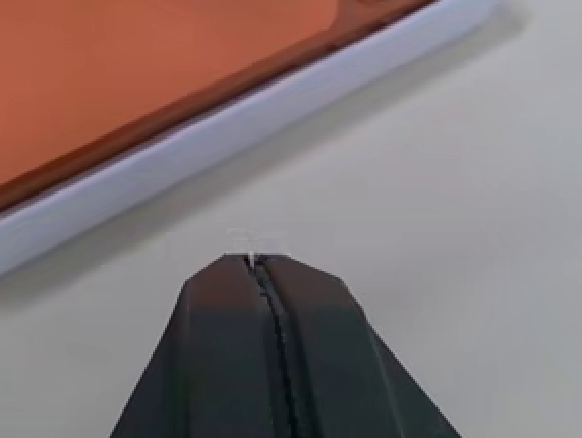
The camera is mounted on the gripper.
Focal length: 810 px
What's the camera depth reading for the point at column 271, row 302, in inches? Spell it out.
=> three inches
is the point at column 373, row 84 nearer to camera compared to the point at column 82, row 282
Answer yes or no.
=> no
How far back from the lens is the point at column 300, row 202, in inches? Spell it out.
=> eight inches
